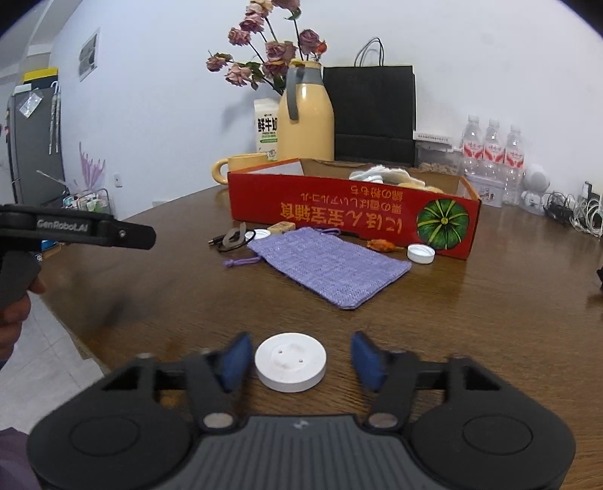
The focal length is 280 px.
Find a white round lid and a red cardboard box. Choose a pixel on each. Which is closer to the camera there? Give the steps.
White round lid: at (290, 361), depth ≈ 14.7 cm
Red cardboard box: at (306, 193), depth ≈ 33.0 cm
Depths: 14.7 < 33.0
Closer to the camera: white round lid
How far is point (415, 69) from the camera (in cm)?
59.1
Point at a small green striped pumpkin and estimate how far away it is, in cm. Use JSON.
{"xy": [443, 223], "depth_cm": 27.3}
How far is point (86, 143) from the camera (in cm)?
142.7
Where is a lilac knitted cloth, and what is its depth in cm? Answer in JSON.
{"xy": [346, 273], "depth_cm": 24.9}
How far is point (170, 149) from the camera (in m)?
1.105
